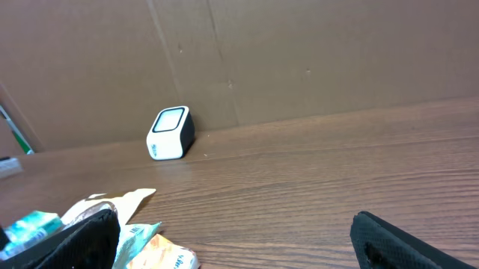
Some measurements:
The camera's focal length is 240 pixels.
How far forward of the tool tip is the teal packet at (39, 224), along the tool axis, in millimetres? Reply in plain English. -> Depth-wise, along the approach, the teal packet at (39, 224) lies in front of the fingers by 200 millimetres.
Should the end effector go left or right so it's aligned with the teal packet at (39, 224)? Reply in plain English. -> With the gripper as reference, the teal packet at (39, 224) sits to the left.
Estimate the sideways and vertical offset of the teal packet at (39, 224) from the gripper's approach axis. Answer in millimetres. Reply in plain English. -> Aligning the claw with the teal packet at (39, 224) in the gripper's own frame takes 302 millimetres to the left and 206 millimetres down.
